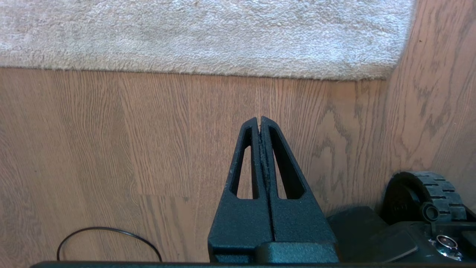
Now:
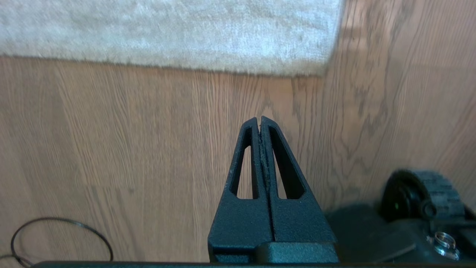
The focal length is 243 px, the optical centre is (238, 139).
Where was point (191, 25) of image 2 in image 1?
[260, 34]
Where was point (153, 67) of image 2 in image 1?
[218, 75]
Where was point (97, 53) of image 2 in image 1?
[164, 63]
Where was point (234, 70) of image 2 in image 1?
[301, 76]
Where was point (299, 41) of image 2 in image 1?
[369, 45]
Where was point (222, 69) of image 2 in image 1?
[288, 76]
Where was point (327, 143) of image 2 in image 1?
[386, 145]
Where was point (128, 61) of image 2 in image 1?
[194, 71]
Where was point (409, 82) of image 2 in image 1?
[475, 81]
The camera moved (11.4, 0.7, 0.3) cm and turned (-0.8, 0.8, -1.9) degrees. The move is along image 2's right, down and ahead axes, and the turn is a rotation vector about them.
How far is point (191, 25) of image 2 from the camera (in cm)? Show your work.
Same point in image 1: (260, 34)
Lens distortion: small
Without the rotation = (260, 34) rotated by (0.8, -0.8, 1.9) degrees = (260, 31)
Shift in x = 260 - 191 = 69 px
Pixels from centre = 260 - 238 = 22 px
Depth = (focal length × move right - pixels from centre × move ahead) / shift = (243 × 11.4 - 22 × 0.3) / 69 = (2770.2 - 6.6) / 69 = 2763.6 / 69 = 40.1 cm
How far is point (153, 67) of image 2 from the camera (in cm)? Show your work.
Same point in image 1: (218, 75)
Lens distortion: small
Without the rotation = (218, 75) rotated by (0.8, -0.8, 1.9) degrees = (217, 71)
Shift in x = 217 - 153 = 64 px
Pixels from centre = 217 - 238 = -21 px
Depth = (focal length × move right - pixels from centre × move ahead) / shift = (243 × 11.4 - (-21) × 0.3) / 64 = (2770.2 - (-6.3)) / 64 = 2776.5 / 64 = 43.4 cm
